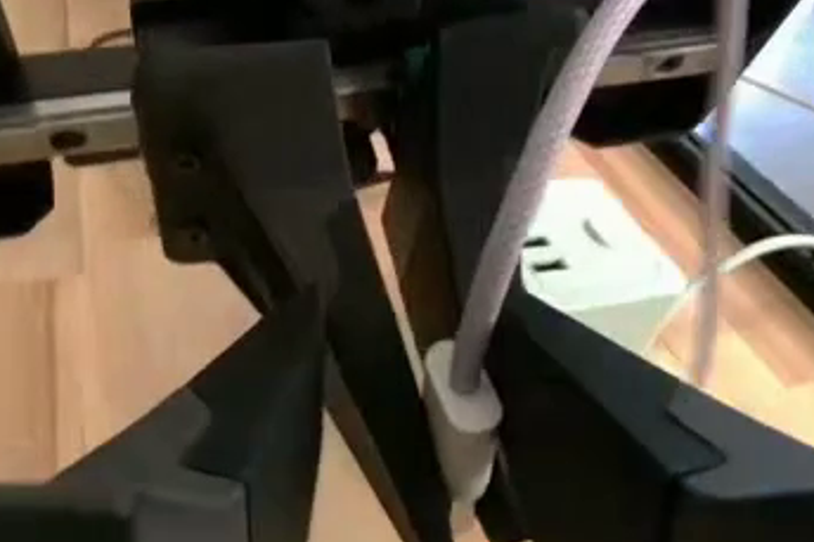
- From the wrist cam's point of view, where is the white collar at x=462, y=403 relative to the gripper's aim, horizontally and vertically? Use mm. Reply in plain English.
- You'd go 5mm right and 5mm down.
- Estimate the camera's range to the white collar at x=462, y=403. Use mm. Reply in plain English.
- 100mm, roughly.
